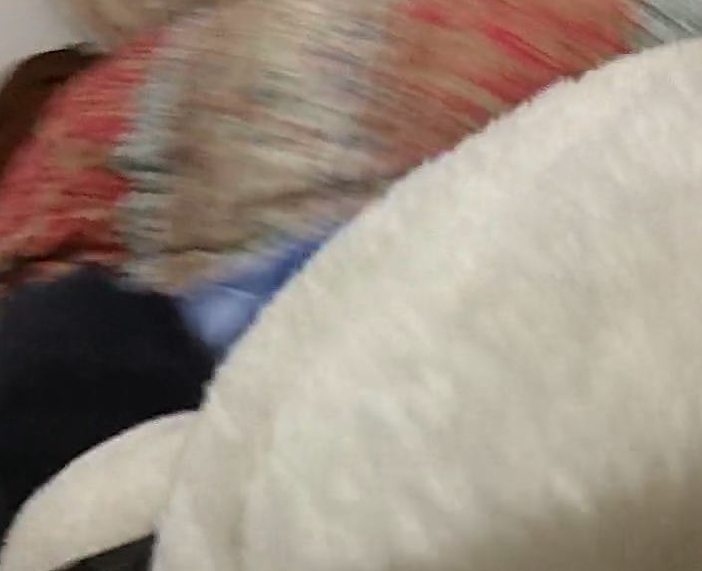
The spot at 223,78 is at a depth of 70.8 cm.
The 3D distance between the spot at 223,78 and the spot at 226,203 comes to 15.8 cm.
The segment joining the spot at 564,45 and the spot at 136,273 has a length of 61.8 cm.
The vector from the spot at 435,51 to the spot at 250,69 has a length of 24.3 cm.
